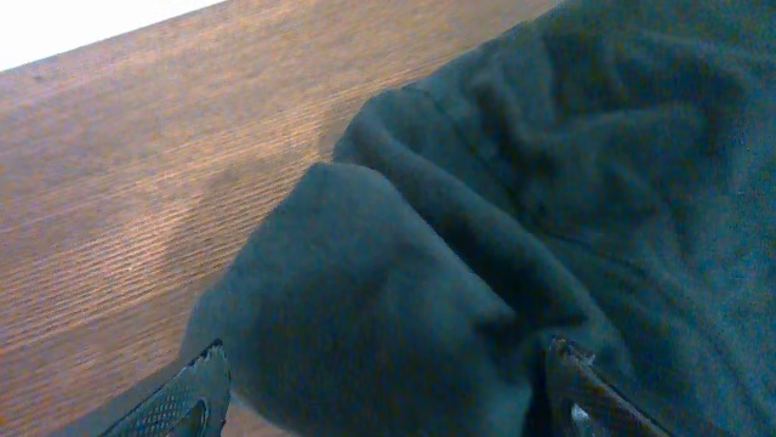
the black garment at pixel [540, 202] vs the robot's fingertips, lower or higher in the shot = Higher
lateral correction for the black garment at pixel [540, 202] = Right
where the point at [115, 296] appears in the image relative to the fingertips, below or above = Above
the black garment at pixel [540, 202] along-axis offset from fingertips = 2.9in
